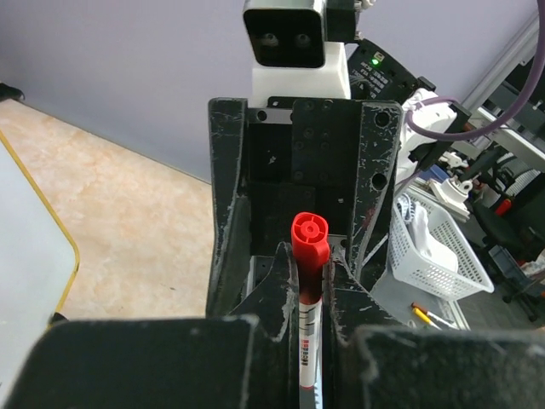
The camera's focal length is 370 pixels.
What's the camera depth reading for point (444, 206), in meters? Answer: 1.323 m.
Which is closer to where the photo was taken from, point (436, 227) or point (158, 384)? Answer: Point (158, 384).
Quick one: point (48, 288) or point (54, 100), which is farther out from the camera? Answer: Point (54, 100).
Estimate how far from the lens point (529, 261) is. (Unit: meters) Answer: 3.277 m.
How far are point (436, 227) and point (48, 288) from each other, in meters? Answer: 0.966 m.
